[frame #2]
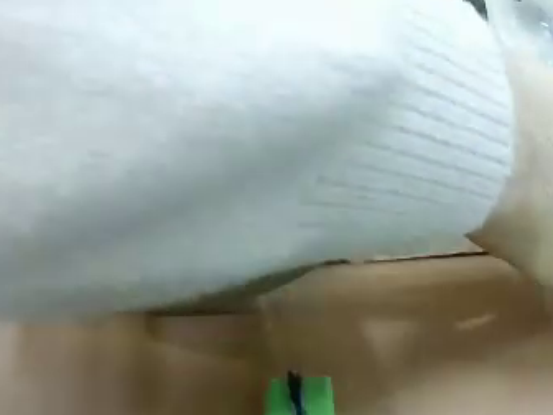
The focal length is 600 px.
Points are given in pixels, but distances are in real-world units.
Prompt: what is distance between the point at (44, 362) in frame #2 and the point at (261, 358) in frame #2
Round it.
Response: Approximately 7 centimetres.

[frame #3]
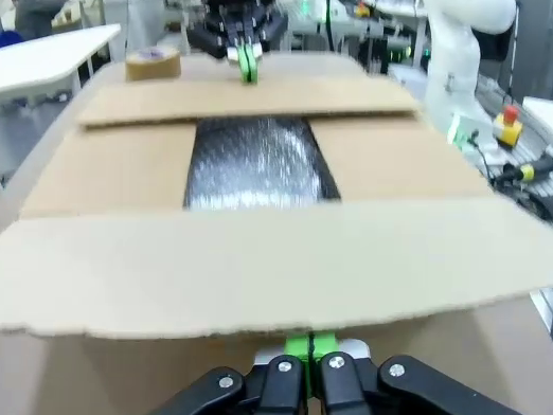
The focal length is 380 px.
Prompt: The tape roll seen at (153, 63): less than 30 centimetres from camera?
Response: No.

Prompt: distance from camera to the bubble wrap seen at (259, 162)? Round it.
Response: Approximately 30 centimetres.

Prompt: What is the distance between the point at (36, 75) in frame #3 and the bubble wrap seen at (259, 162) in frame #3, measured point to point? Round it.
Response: Approximately 90 centimetres.

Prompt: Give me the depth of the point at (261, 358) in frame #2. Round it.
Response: Approximately 18 centimetres.

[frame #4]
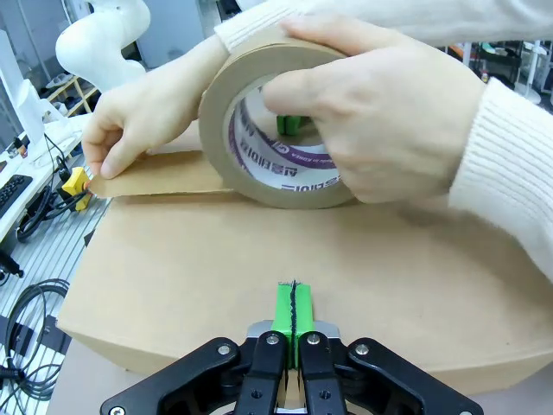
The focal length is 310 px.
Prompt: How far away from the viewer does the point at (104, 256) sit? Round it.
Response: Approximately 21 centimetres.

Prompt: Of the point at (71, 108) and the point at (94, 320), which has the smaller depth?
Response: The point at (94, 320).

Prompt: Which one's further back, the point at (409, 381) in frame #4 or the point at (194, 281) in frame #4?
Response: The point at (194, 281) in frame #4.

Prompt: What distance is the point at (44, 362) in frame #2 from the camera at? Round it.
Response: Approximately 17 centimetres.

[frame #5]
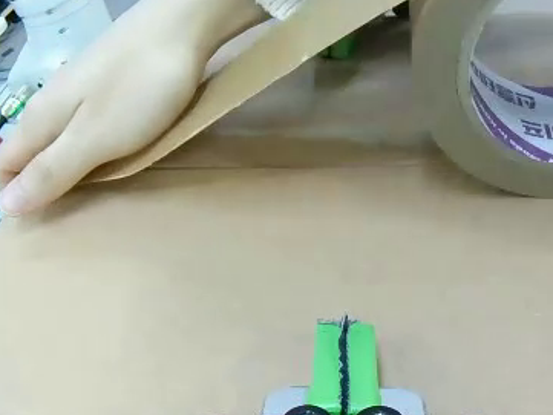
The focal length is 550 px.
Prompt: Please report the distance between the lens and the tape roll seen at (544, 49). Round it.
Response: Approximately 25 centimetres.

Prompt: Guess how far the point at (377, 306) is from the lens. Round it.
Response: Approximately 17 centimetres.

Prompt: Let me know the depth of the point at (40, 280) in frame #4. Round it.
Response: Approximately 53 centimetres.

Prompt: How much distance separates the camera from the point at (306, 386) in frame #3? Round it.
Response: Approximately 11 centimetres.

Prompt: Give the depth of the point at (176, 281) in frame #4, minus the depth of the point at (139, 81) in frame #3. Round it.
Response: -51 centimetres.

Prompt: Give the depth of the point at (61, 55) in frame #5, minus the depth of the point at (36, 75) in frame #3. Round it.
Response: -19 centimetres.

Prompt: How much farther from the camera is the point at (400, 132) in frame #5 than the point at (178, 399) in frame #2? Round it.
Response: 7 centimetres.

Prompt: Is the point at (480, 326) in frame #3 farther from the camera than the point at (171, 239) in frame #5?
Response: Yes.

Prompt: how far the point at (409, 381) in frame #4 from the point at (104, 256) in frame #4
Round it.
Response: Approximately 22 centimetres.

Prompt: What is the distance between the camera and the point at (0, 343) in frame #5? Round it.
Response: Approximately 20 centimetres.

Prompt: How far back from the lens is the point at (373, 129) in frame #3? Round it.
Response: Approximately 33 centimetres.

